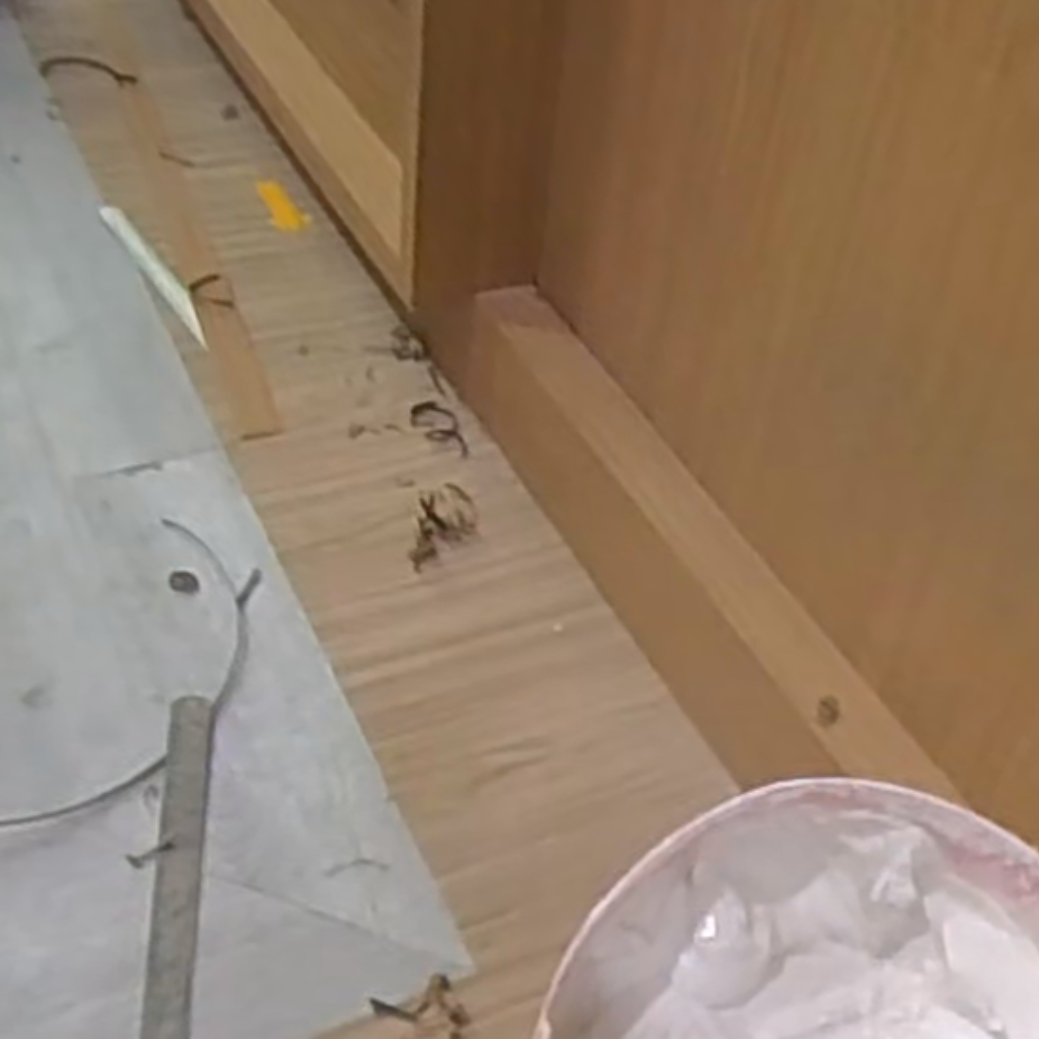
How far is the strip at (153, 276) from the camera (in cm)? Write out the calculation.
Opposite edges: (99, 208), (207, 343)
Real span ≈ 18.2 cm
Span in pixels = √((207 − 99)² + (343 − 208)²) = 173 px
Focal length ≈ 1400 px
Depth = focal length × real span ÷ span in pixels = 1400 × 18.2 ÷ 173 = 147.3 cm
